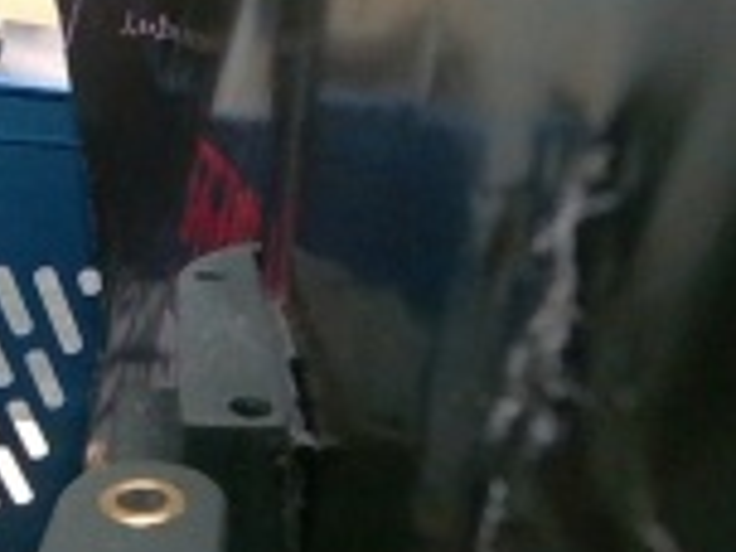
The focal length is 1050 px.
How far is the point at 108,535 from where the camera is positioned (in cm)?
6.7

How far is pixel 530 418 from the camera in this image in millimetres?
71

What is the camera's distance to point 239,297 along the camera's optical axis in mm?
109

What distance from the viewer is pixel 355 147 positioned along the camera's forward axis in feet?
0.300

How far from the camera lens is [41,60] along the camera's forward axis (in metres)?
2.044

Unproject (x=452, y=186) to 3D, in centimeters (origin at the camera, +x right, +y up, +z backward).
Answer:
(0.6, 0.7, -7.9)

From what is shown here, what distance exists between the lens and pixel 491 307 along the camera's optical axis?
0.075 meters

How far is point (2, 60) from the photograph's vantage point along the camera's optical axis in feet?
6.589

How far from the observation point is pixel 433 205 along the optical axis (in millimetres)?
81

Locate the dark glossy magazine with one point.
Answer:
[709, 423]
